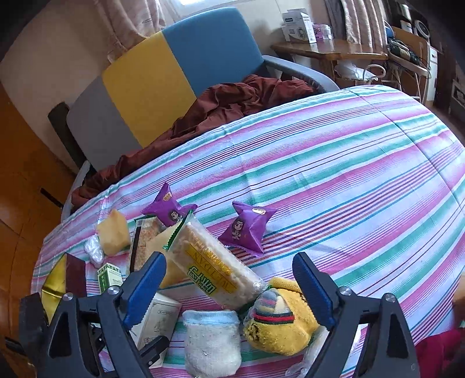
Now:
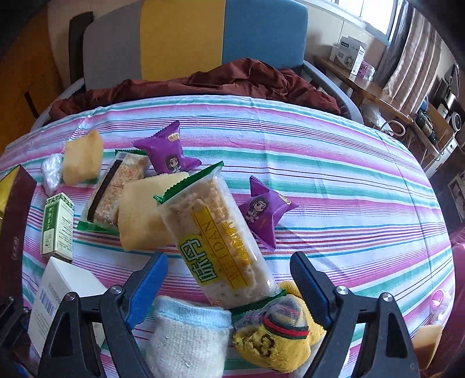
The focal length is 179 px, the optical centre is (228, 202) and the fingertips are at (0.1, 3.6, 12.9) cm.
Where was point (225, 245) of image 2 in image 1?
[210, 265]
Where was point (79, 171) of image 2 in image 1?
[114, 243]
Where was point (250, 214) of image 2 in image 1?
[234, 234]
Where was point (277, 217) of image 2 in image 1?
[258, 228]
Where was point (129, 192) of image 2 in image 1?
[149, 248]
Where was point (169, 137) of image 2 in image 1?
[164, 199]
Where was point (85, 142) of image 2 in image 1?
[110, 220]
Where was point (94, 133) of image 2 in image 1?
[114, 211]
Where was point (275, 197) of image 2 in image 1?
[249, 213]
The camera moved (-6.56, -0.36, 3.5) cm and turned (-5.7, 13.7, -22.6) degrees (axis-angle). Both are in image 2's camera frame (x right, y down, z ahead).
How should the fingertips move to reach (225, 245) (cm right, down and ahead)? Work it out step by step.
Match in image 1: (210, 265)
Lens distortion: small
Without the rotation = (210, 265) rotated by (5.7, -13.7, 22.6) degrees = (146, 229)
Shift in x = 146 − 225 = -79 px
Pixels from centre = 146 − 228 = -82 px
Depth = (focal length × move right − pixels from centre × move ahead) ÷ shift = (179 × (-6.56) − (-82) × 3.5) ÷ (-79) = (-1174.24 − (-287)) ÷ (-79) = -887.24 ÷ (-79) = 11.2 cm
Right of the camera = (x − centre x) × depth ÷ focal length = (225 − 228) × 11.2 ÷ 179 = -0.2 cm
Down from the camera = (y − centre y) × depth ÷ focal length = (245 − 202) × 11.2 ÷ 179 = 2.7 cm
Offset = (right, down, depth) − fingertips = (-0.2, 2.7, 11.2) − (0.1, 3.6, 12.9) = (-0.3, -0.9, -1.7) cm
Between the fingers? maybe
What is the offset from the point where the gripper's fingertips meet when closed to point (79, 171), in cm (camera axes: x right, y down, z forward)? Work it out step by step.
Match in image 1: (114, 243)
Lens distortion: too large to triangulate
Estimated depth ≈ 16.2 cm
Right of the camera ≈ -18.5 cm
Down from the camera ≈ -3.8 cm
Offset = (right, down, depth) − fingertips = (-18.5, -3.8, 16.2) − (0.1, 3.6, 12.9) = (-18.6, -7.4, 3.3) cm
Between the fingers? no
